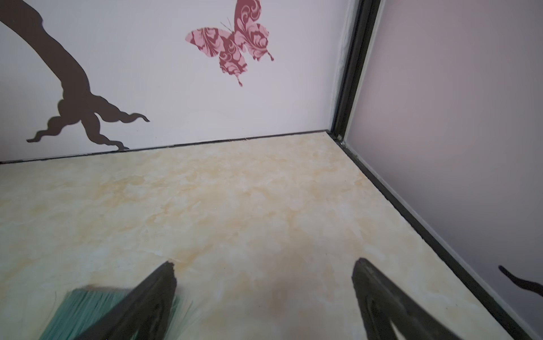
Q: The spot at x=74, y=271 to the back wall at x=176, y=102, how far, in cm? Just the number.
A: 33.5
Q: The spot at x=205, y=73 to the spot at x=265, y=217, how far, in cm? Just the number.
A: 32.9
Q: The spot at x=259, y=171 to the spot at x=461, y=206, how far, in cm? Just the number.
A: 31.5
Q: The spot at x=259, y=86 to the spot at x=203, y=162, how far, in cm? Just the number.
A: 21.9
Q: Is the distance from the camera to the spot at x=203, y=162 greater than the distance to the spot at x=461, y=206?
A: Yes
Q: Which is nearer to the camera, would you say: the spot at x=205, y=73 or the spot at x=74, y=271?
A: spot at x=74, y=271
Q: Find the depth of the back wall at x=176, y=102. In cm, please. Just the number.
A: 44.8
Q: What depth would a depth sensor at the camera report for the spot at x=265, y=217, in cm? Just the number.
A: 29.0
